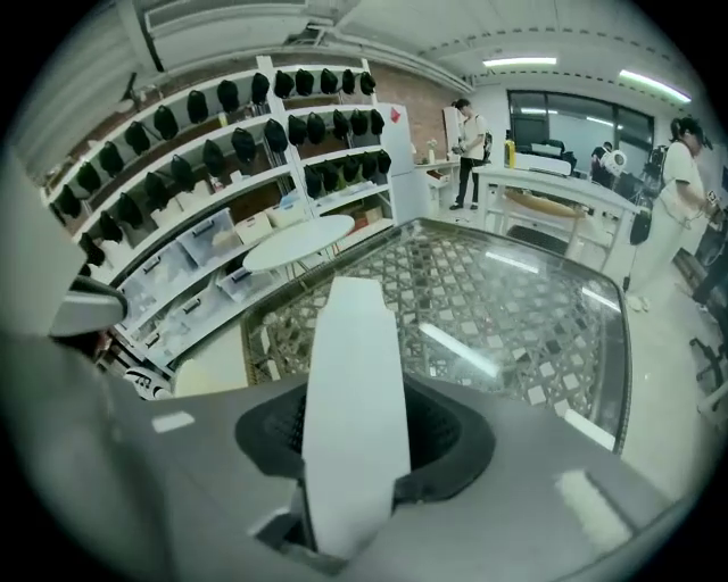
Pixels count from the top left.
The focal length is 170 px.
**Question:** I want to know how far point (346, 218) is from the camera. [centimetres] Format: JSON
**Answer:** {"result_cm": 73.0}

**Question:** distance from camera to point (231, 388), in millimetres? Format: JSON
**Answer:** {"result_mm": 864}

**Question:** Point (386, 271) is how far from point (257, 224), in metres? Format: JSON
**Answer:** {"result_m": 1.141}

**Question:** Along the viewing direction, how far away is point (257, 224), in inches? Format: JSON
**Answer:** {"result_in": 41.5}

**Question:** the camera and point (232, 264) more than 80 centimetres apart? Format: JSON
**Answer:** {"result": true}

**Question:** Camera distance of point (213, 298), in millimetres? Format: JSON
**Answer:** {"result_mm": 1094}

